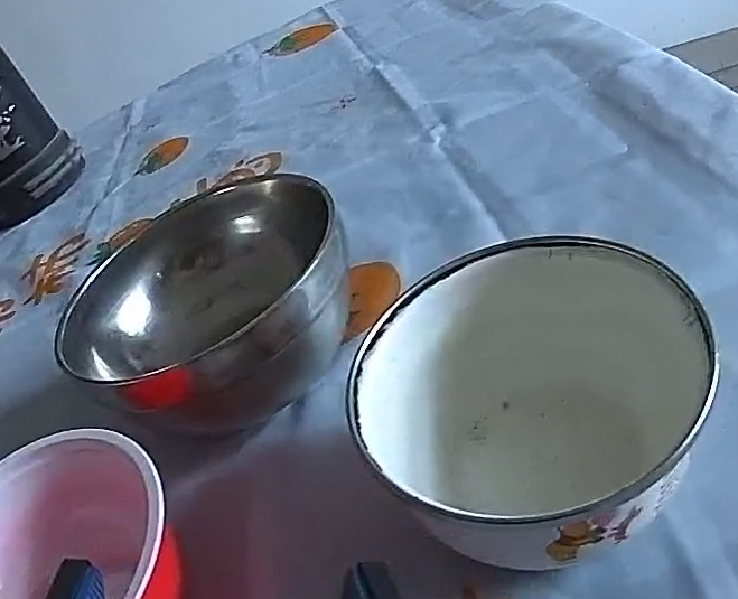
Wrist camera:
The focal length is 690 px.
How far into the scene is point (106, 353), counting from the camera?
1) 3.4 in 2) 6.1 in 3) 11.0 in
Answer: 3
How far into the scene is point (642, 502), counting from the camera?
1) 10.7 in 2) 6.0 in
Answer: 2
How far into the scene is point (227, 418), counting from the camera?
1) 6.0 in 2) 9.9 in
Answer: 2
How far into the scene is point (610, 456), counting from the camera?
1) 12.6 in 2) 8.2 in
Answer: 2
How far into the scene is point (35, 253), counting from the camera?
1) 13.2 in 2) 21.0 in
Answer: 2
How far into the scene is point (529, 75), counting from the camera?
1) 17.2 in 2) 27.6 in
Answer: 1
